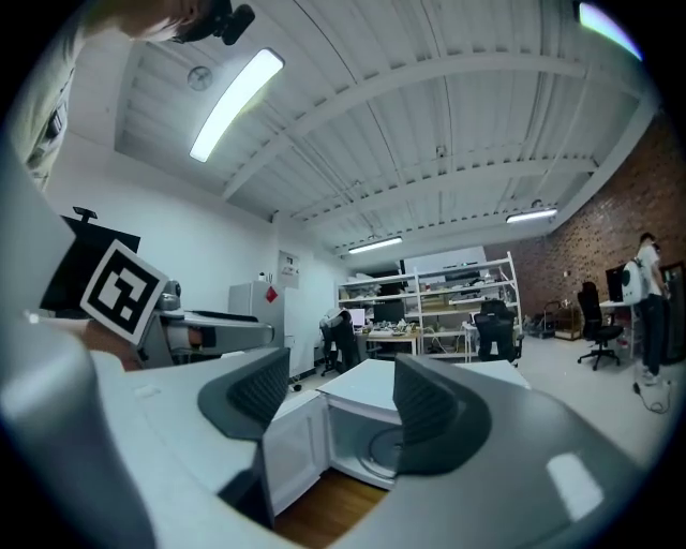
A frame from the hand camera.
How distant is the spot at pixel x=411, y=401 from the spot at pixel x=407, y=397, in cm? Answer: 0.3
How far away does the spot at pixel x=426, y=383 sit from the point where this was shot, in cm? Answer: 6.0
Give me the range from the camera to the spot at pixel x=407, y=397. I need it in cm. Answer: 7.0
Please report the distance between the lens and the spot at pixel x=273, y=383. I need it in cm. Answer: 7.2
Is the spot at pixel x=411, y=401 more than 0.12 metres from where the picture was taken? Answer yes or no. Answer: No.
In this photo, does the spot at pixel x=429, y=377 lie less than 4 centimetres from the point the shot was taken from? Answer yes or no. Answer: No.
